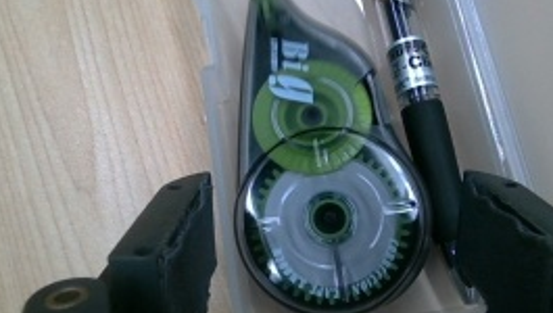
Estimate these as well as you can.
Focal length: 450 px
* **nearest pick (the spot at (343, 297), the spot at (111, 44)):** spot at (343, 297)
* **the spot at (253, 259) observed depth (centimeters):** 8.7
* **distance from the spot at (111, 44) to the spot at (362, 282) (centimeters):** 10.8
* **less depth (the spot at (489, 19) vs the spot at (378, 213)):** spot at (378, 213)
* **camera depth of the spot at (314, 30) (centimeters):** 9.7
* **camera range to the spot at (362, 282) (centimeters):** 8.4
